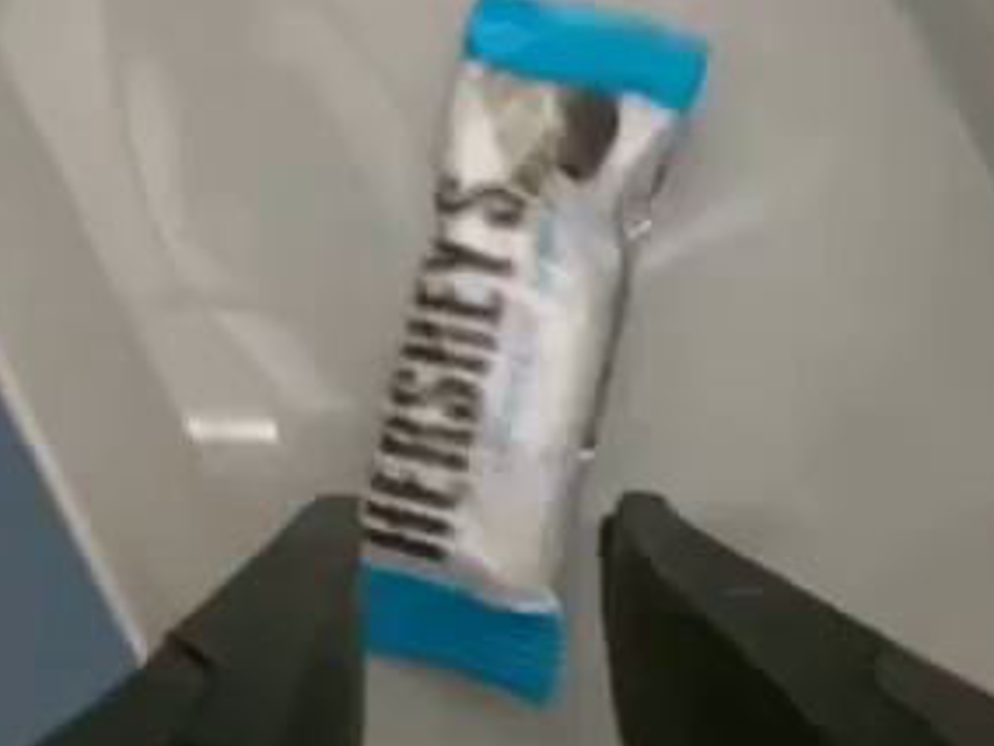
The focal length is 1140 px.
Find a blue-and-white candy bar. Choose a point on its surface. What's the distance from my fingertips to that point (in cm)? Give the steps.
Where the fingertips would meet: at (489, 553), depth ≈ 10.9 cm
Blue-and-white candy bar: at (516, 383), depth ≈ 14.6 cm
Ahead = object depth − fingertip depth = 14.6 − 10.9 = 3.7 cm
Right of the fingertips ≈ 0.7 cm
Down from the fingertips ≈ -1.5 cm
Distance = √(ahead² + right² + down²) = √(3.7² + 0.7² + (-1.5)²) = 4.1 cm
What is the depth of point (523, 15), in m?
0.163
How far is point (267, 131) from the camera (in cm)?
16.6
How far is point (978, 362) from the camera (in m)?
0.161
